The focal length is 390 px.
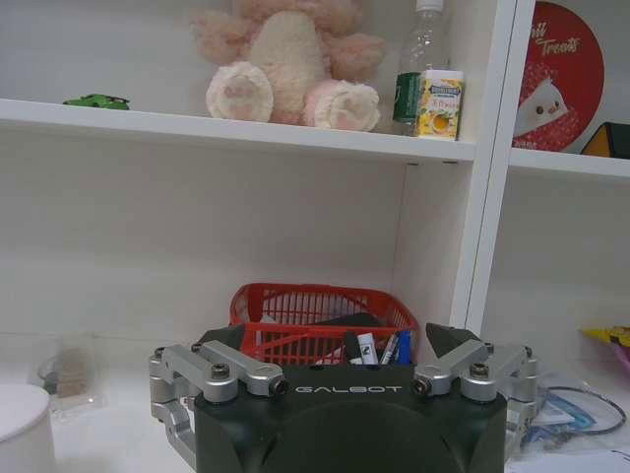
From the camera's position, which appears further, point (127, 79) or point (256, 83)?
point (127, 79)

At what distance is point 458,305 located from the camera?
0.429m

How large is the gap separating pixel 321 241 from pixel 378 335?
22.4 cm

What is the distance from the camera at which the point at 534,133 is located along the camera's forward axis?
0.563 metres

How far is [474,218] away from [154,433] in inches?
16.86

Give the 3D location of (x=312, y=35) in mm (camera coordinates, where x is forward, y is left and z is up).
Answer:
(490, 4, 261)

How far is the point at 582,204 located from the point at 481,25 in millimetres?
426

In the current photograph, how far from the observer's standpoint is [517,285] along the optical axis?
693 millimetres

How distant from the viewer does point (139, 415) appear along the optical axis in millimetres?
463

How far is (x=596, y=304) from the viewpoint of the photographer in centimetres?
71.0

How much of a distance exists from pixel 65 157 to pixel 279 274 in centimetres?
37.8

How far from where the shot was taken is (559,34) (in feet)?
1.780

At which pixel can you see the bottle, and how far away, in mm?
[411, 68], 472 mm

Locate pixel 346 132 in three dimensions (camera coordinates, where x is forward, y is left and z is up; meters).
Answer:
(0.387, -0.030, 0.109)

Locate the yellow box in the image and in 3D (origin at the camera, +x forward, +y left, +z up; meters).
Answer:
(440,102), at (0.431, -0.139, 0.155)

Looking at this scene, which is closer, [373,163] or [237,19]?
[237,19]

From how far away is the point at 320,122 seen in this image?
42.9 cm

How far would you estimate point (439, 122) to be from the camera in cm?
43.5

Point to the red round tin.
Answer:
[559, 79]

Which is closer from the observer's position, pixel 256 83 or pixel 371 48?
pixel 256 83
